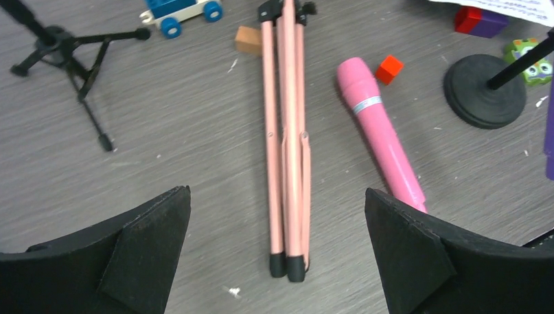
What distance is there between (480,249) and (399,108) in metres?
0.370

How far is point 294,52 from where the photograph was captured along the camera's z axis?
331 millimetres

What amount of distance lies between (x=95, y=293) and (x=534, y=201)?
0.487 meters

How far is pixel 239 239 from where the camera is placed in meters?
0.352

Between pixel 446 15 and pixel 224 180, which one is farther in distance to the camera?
pixel 446 15

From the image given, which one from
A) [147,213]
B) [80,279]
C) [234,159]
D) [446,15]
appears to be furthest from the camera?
[446,15]

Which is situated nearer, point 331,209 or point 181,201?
point 181,201

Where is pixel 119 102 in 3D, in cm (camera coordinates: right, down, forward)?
(-20.9, -7.3, 39.6)

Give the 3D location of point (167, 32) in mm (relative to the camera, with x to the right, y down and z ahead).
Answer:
(-152, -173, 413)

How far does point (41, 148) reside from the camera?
0.374 m

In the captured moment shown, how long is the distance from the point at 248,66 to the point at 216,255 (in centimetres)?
25.4

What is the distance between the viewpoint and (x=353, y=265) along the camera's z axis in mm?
347

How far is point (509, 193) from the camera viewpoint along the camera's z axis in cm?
37.8

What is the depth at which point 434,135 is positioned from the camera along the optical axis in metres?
0.398

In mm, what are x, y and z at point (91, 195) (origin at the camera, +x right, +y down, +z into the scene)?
(-224, 47, 360)

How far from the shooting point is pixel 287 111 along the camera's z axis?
31.9cm

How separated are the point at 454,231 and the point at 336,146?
30.5cm

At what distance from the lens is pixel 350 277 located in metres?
0.343

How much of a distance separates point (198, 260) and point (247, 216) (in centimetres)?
7.4

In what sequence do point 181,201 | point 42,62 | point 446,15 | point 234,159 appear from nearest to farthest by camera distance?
point 181,201 < point 234,159 < point 42,62 < point 446,15

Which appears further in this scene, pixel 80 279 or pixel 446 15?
pixel 446 15

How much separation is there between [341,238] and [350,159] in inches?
3.96

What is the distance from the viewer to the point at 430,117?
405 millimetres
